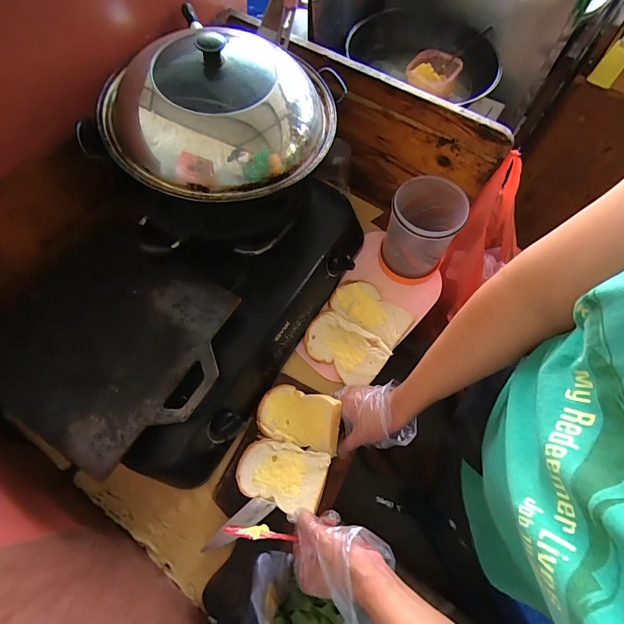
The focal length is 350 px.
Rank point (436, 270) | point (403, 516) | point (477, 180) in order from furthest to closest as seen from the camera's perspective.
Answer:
1. point (403, 516)
2. point (436, 270)
3. point (477, 180)

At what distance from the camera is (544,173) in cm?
106.3

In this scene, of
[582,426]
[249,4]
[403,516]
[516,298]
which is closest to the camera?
[582,426]

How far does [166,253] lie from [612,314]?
0.543 m

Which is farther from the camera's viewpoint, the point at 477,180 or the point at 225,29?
the point at 477,180

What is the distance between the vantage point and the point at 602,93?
85.5 centimetres

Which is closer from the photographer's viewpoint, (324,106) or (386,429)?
(386,429)

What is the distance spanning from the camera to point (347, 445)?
54.5 cm

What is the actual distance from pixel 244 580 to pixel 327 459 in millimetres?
223

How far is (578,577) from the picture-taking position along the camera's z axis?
210 millimetres

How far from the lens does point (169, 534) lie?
549mm

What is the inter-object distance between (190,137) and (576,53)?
0.916 metres

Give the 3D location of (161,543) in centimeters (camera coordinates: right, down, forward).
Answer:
(-23.5, 36.2, 54.3)

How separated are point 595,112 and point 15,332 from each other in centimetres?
134.8

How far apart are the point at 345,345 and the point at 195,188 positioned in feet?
1.190

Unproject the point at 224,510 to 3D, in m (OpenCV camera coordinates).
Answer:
(-0.138, 0.312, 0.547)

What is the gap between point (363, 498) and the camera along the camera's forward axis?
1.256m

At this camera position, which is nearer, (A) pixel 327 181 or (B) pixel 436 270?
(B) pixel 436 270

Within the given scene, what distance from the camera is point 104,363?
1.644 feet

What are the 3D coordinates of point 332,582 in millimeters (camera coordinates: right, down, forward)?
(23, 306, 393)

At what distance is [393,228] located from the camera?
0.702 m

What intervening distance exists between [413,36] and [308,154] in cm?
59.4

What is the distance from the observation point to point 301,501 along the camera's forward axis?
491 millimetres
